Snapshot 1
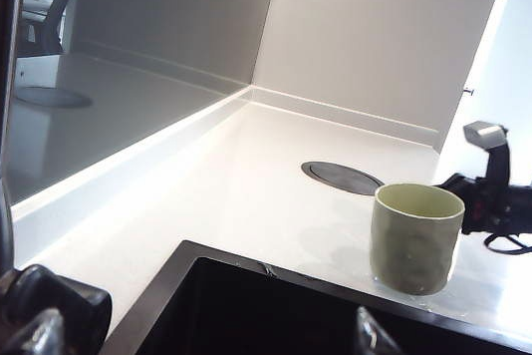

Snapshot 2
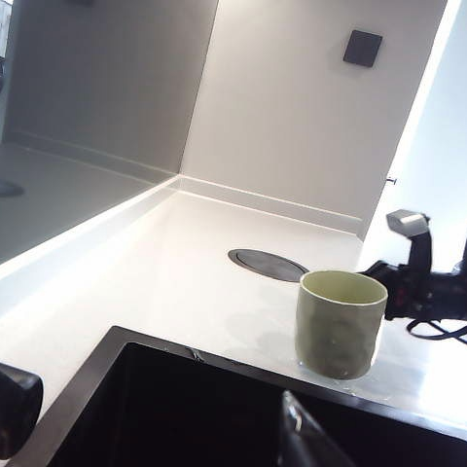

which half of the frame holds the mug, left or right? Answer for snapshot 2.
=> Right
